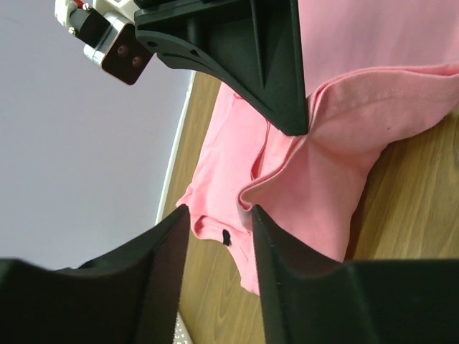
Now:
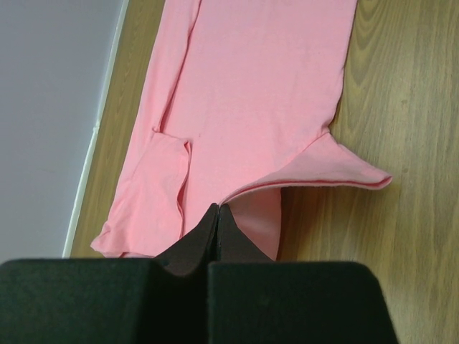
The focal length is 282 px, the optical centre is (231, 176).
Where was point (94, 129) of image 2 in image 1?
[187, 93]
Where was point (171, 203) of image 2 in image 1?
[246, 173]
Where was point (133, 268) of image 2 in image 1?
on the gripper
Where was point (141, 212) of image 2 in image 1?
[219, 179]
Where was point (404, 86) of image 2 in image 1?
out of view
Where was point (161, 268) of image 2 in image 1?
on the gripper
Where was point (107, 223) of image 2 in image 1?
[191, 186]
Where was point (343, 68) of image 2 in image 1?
out of view
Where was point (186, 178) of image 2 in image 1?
[263, 149]
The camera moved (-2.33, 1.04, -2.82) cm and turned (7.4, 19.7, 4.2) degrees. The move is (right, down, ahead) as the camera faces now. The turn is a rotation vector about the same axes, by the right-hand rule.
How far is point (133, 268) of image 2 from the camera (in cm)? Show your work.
In image 1: it moves with the camera, so can't triangulate
Depth by eye: about 3.3 cm
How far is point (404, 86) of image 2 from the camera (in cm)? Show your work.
In image 1: out of view, so can't triangulate
Depth by eye: about 24.0 cm
